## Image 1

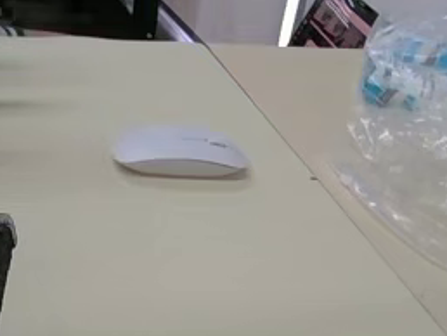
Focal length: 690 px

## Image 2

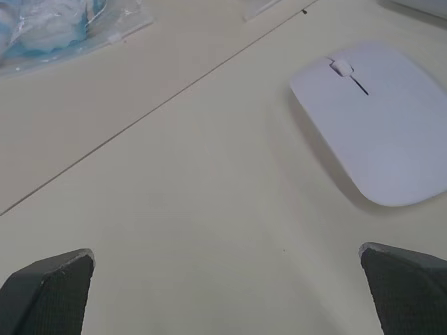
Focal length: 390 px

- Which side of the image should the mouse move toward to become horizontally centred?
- left
